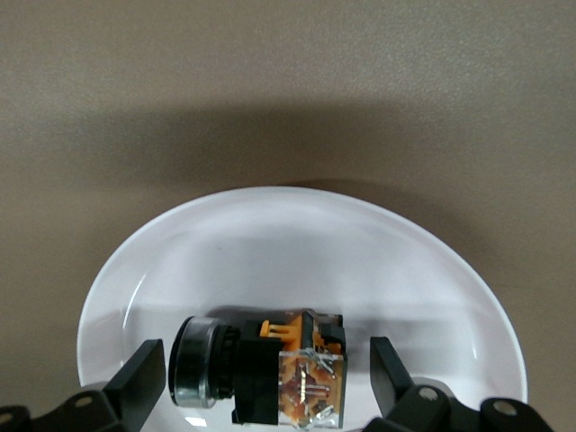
How far is the orange switch near x=271, y=373 from the end of the gripper fingers? Measure in m.

0.03

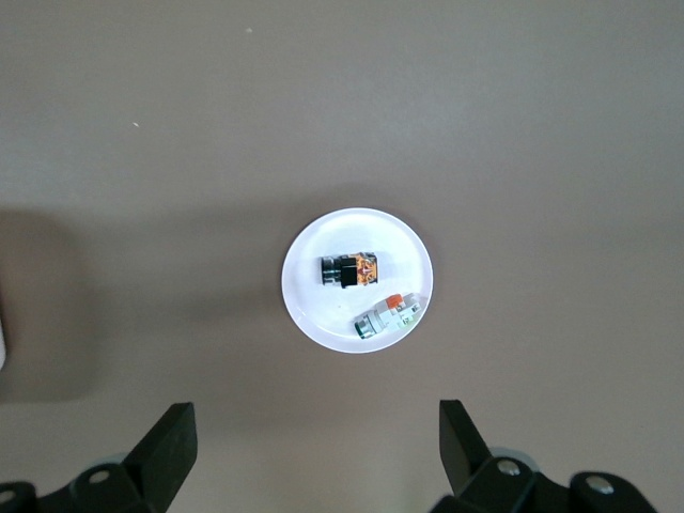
How far is the pink plate near x=304, y=311 from the end of the gripper fingers? Measure in m.

0.36

